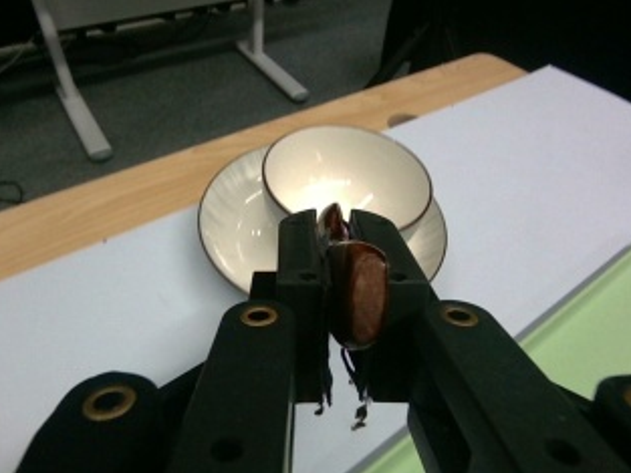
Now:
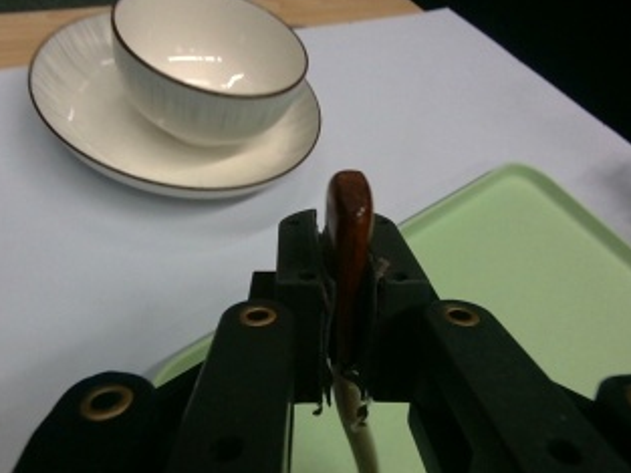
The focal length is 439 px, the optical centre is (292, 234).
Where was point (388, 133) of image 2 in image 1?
[509, 220]
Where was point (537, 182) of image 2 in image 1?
out of view
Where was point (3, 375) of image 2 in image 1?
out of view
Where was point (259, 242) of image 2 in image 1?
hidden
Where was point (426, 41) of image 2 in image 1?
[532, 108]
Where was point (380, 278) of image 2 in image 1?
on the gripper
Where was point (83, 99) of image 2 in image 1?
[237, 234]
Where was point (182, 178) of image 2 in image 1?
hidden
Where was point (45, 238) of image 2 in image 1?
hidden
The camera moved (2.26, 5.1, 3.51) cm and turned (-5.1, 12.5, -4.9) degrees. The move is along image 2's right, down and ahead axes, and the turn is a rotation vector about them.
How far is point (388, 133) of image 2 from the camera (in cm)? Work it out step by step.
In image 1: (509, 220)
Lens distortion: small
With the camera's turn undone = (509, 220) rotated by (5.1, -12.5, 4.9) degrees = (403, 197)
Disparity in y = 197 - 133 = 64 px
Pixels from centre = 197 - 234 = -37 px
Depth = (focal length * move down - pixels from centre * move ahead) / disparity = (439 * 5.1 - (-37) * 3.51) / 64 = (2238.9 - (-129.87)) / 64 = 2368.77 / 64 = 37.0 cm
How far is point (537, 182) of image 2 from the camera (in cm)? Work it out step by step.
In image 1: out of view, so can't triangulate
Depth ~ 38.1 cm
